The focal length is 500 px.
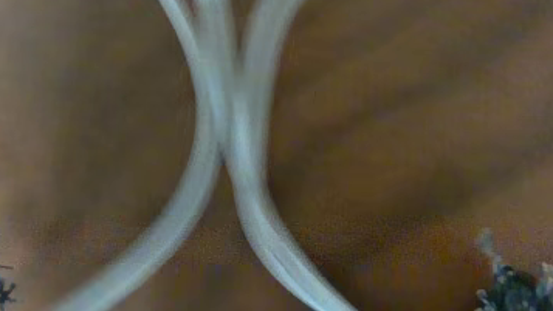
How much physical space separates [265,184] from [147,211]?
0.028 meters

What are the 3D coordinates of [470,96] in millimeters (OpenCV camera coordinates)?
(39, -12, 107)

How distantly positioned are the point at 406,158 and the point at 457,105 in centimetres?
1.5

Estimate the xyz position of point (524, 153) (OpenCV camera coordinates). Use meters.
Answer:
(0.049, 0.000, 0.106)

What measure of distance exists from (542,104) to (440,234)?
0.033 meters

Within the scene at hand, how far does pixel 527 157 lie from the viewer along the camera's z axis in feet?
0.346

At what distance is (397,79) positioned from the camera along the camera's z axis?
10.9 centimetres

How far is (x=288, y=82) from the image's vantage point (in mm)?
111

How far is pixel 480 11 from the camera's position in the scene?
4.23 inches

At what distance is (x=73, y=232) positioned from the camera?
11.6 centimetres

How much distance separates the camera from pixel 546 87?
0.347ft

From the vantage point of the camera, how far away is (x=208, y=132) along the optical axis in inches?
4.45

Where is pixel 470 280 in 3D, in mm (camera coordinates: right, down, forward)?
(38, 25, 106)

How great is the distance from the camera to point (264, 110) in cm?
11.2

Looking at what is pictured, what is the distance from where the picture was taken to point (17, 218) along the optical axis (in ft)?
0.386

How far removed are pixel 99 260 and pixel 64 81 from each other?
44 millimetres

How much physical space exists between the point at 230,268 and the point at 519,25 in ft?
0.258

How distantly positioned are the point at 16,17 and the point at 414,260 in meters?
0.110
